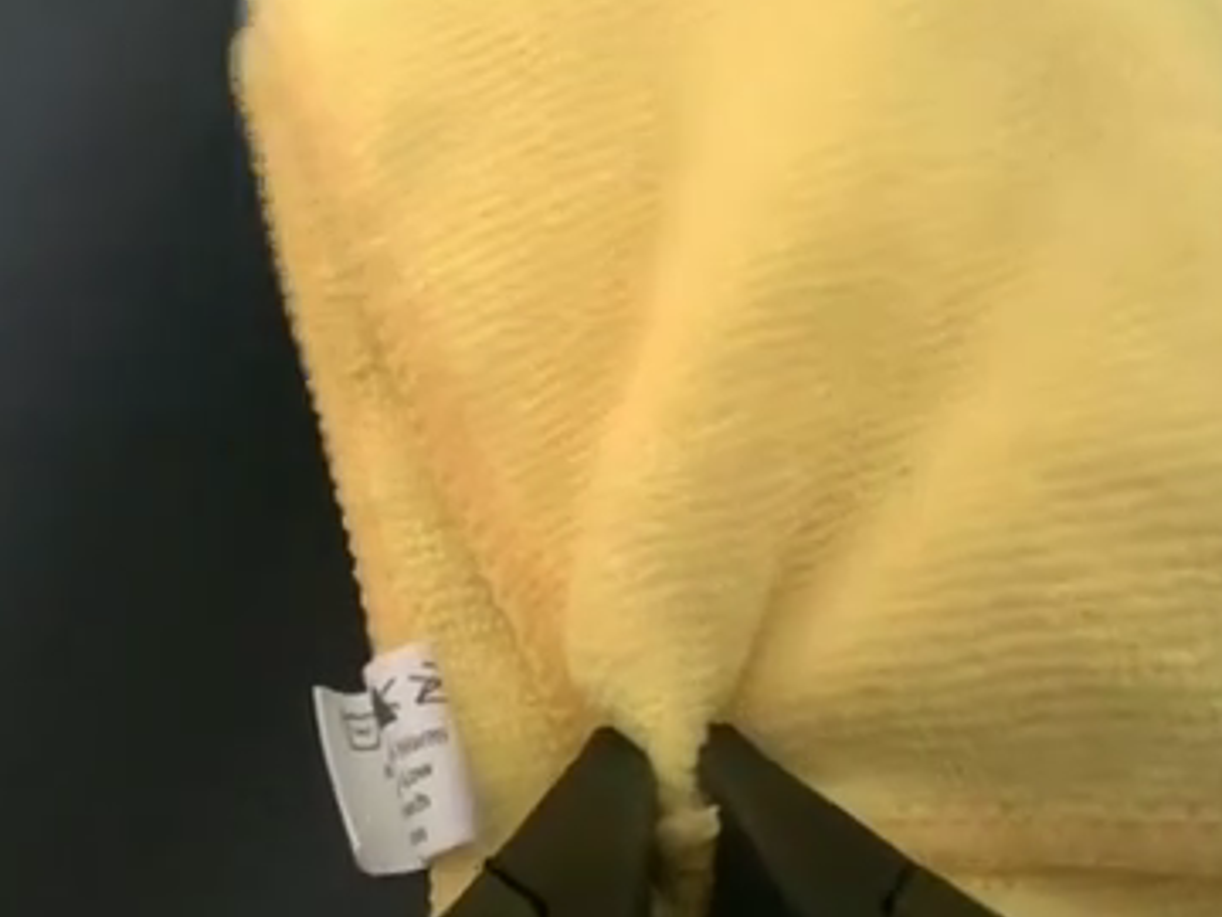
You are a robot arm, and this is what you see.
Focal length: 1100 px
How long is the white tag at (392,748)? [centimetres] I'd put the white tag at (392,748) at 2.0 cm.
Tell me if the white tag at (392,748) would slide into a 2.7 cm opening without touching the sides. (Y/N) Y.
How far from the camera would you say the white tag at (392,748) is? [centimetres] Looks like 10.6 cm.
